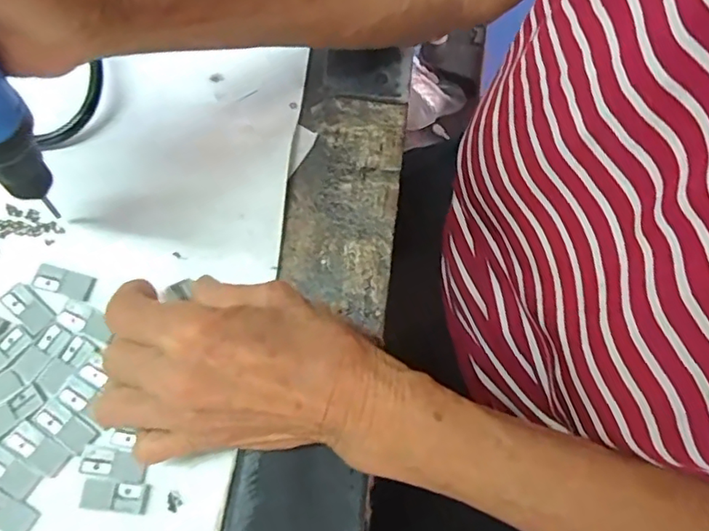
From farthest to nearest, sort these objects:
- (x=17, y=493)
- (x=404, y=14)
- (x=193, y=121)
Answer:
(x=193, y=121) > (x=404, y=14) > (x=17, y=493)

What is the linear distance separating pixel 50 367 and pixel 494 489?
210mm

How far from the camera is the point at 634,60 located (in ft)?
0.606

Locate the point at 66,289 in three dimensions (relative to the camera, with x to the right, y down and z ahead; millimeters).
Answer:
(-142, 12, 282)

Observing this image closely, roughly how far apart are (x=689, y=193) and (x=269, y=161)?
0.202 meters

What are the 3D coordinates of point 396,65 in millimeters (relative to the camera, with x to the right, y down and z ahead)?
(25, -118, 323)

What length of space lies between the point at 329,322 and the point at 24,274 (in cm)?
17.0

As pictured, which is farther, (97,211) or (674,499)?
(97,211)

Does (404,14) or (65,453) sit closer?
(65,453)

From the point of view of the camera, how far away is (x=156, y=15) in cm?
22.3

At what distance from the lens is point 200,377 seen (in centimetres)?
20.3

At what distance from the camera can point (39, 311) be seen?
0.911ft

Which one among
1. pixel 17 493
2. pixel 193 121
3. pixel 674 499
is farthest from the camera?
pixel 193 121

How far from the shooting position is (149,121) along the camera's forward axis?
316 mm

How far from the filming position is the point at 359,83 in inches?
12.67

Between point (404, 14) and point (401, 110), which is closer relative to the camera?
point (404, 14)

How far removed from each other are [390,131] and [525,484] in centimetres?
19.9

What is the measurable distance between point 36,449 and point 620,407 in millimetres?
254

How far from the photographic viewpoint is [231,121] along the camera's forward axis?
312 mm

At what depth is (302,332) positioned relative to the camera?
0.704 ft

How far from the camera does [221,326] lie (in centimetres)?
20.5

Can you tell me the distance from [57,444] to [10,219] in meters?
0.122

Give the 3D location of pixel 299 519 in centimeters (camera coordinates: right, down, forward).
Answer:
(-2.3, 10.8, 23.2)
